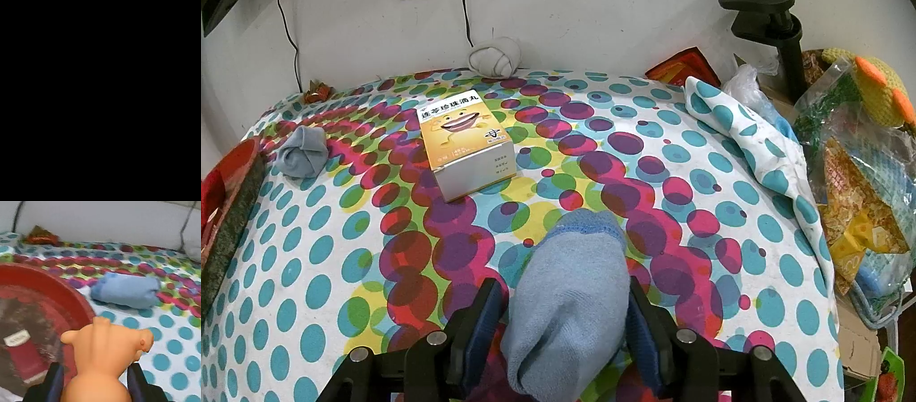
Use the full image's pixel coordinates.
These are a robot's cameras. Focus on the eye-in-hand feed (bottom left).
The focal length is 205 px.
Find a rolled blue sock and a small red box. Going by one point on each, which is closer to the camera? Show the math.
Rolled blue sock: at (124, 291), depth ≈ 27.8 cm
Small red box: at (26, 356), depth ≈ 20.4 cm
Compare the depths: 20.4 < 27.8
Answer: small red box
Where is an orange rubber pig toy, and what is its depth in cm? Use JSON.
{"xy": [98, 376], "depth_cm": 9.8}
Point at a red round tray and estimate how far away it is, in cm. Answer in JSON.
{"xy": [64, 286], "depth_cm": 26.9}
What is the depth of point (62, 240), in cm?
44.0
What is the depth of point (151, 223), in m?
0.399
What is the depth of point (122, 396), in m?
0.094
